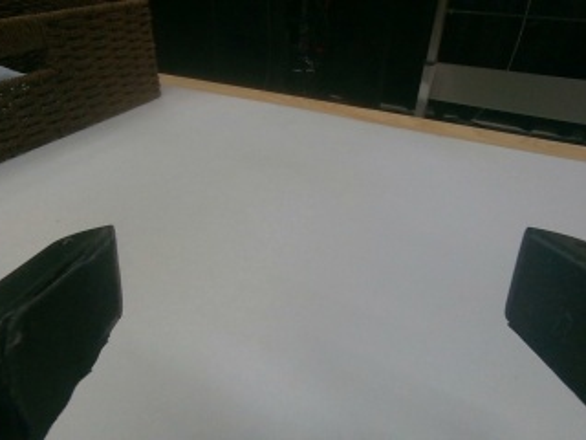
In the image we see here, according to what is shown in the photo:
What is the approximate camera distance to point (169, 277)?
250 millimetres

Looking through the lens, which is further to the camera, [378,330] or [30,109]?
[30,109]

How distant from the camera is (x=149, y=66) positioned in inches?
19.42

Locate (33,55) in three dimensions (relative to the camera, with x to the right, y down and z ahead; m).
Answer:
(-0.258, -0.164, 0.381)

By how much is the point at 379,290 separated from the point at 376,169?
156mm

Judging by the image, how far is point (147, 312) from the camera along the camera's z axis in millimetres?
226

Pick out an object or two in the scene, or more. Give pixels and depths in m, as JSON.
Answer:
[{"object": "basket", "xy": [2, 94], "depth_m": 0.351}]

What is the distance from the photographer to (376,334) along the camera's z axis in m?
0.219

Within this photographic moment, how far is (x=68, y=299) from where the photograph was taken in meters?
0.065

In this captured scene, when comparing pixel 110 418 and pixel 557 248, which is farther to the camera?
pixel 110 418

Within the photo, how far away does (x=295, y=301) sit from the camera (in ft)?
0.776

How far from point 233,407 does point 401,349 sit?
3.59 inches

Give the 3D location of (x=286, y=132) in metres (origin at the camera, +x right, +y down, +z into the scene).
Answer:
(-0.008, -0.096, 0.439)

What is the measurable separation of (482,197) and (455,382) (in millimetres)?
188

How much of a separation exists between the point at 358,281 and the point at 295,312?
0.154 ft

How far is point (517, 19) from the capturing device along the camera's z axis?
1498 millimetres

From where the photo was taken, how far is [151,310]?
22.7cm

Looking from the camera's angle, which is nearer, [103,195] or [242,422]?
[242,422]
